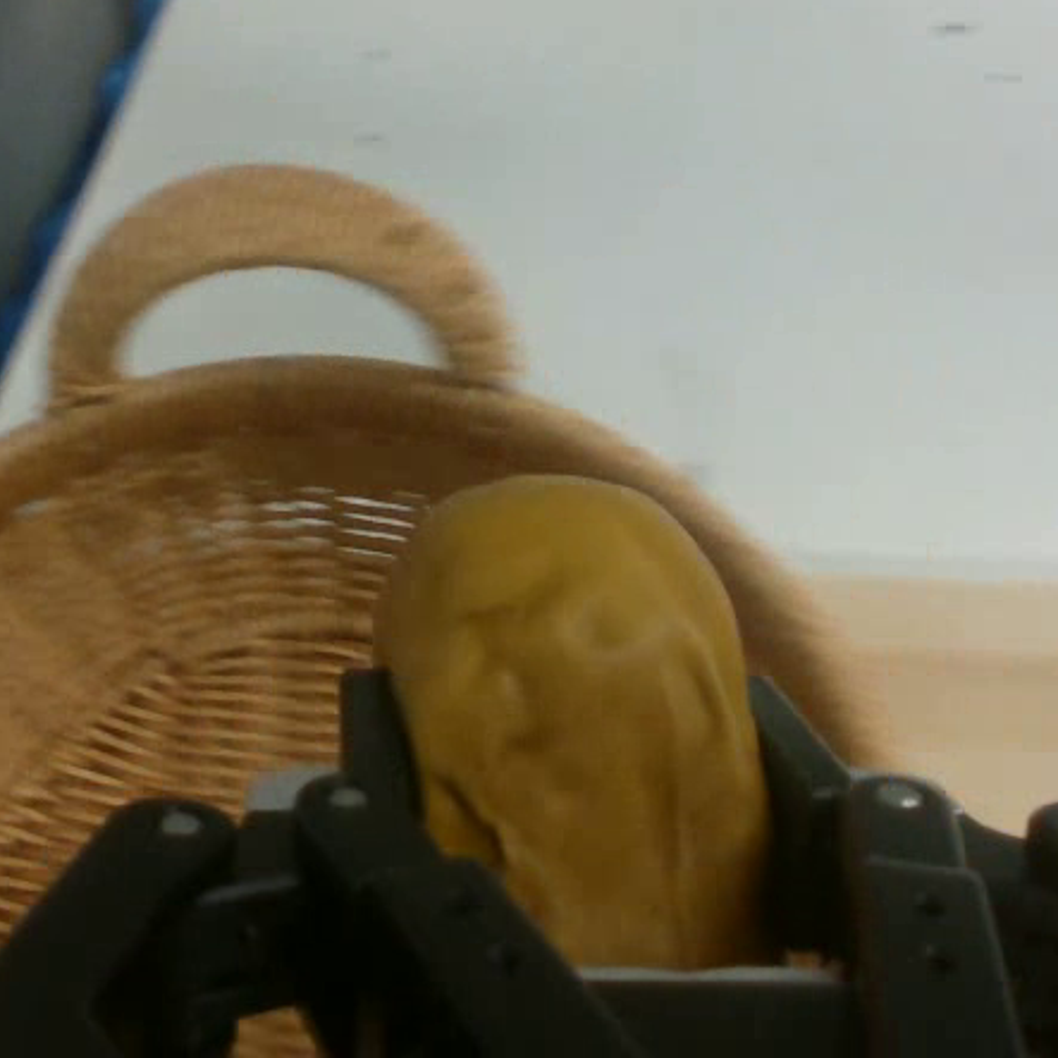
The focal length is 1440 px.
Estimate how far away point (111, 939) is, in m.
0.113
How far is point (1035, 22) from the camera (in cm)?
44.9
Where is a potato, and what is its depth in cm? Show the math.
Pixel: (579, 710)
Edge pixels: (413, 751), (749, 702)
Size in pixels = √((749 - 413)² + (751 - 702)²) = 340 px
Physical size ≈ 3.7 cm
Distance = focal length · physical size / size in pixels = 1440 · 3.7 / 340 = 15.7 cm
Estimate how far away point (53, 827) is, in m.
0.369
